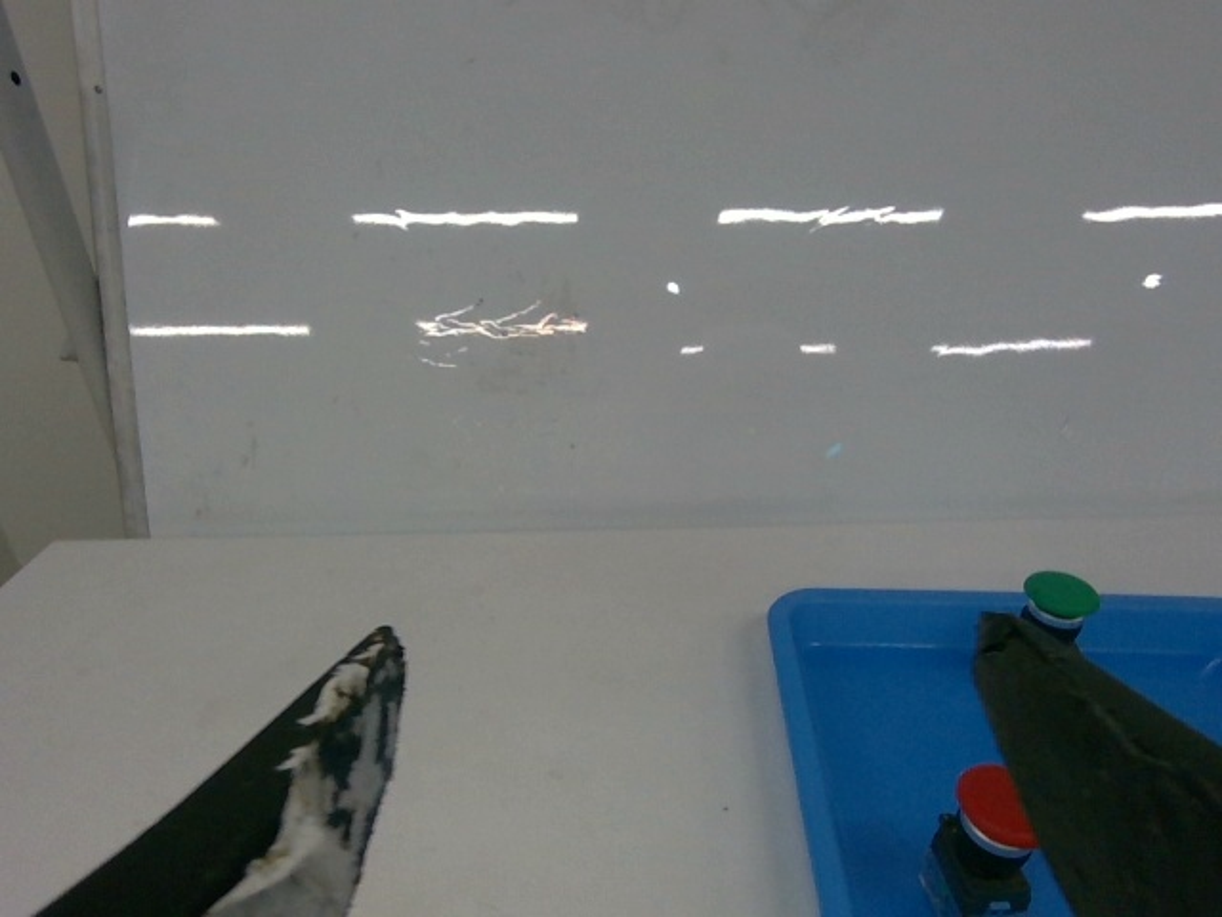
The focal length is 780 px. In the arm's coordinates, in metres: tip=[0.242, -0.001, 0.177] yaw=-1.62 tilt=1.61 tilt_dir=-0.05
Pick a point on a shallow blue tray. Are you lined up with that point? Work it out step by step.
Shallow blue tray: at (841, 725)
Spot straight below the gripper: below the image
Error right in the image ≈ 0.111 m
Error up in the image ≈ 0.244 m
Image right, in the arm's axes = (cos(yaw), sin(yaw)) = (cos(-1.62), sin(-1.62)) = (-0.049, -0.999)
Image up, in the arm's axes = (-sin(yaw), cos(yaw)) = (0.999, -0.049)
Move = error right * image right + error up * image up = 0.111 * (-0.049, -0.999) + 0.244 * (0.999, -0.049) = (0.238, -0.123) m
New position = tip + move = (0.242, -0.001) + (0.238, -0.123) = (0.480, -0.124) m
Length of the move = sqrt(0.238^2 + (-0.123)^2) = 0.268 m
Lined up (within 0.02 m)? 0.268 >= 0.02, so no
